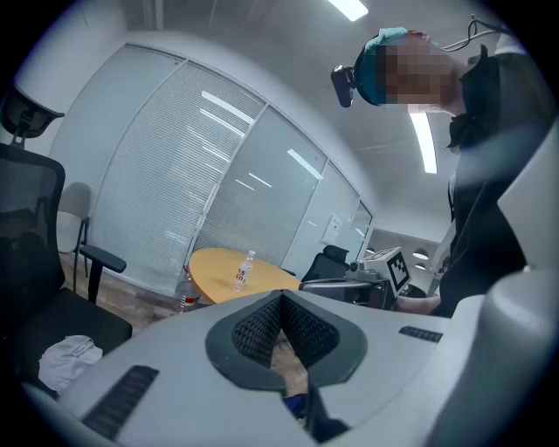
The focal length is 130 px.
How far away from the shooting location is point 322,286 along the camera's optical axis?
17.1cm

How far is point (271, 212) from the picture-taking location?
1484 millimetres

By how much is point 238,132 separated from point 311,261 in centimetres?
190.5

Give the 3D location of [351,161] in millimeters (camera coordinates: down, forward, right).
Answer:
(-1107, 2001, 1220)

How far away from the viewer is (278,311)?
3.89 inches

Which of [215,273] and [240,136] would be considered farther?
[240,136]

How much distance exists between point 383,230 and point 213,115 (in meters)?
3.435

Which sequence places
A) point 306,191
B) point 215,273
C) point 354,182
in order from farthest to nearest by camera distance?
point 354,182, point 306,191, point 215,273

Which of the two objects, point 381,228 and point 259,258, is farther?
point 381,228

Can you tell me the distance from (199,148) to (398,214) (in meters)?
3.544

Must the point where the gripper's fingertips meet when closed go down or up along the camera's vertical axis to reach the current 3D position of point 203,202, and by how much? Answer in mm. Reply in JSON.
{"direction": "up", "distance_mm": 271}

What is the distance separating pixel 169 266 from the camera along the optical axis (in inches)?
41.98

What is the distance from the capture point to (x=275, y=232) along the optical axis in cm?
155.5

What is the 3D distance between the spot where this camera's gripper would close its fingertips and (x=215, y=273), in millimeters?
740

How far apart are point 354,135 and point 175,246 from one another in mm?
2952

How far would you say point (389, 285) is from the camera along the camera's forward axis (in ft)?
0.548

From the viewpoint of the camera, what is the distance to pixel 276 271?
48.05 inches

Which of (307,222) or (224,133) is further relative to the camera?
(307,222)

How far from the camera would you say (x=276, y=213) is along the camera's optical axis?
1515mm

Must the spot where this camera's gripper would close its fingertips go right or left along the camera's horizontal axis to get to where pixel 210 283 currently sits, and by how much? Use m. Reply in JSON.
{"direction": "left", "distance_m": 0.357}

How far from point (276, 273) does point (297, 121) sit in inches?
71.14

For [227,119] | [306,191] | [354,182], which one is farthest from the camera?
[354,182]

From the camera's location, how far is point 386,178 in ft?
7.821

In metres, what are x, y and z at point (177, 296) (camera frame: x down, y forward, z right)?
(0.678, 0.987, -0.987)

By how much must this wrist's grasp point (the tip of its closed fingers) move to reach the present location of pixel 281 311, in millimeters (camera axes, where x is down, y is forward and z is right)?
(20, -8, -7)

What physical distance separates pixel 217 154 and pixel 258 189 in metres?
0.545

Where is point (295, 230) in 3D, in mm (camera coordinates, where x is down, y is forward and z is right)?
(67, 1691, 190)
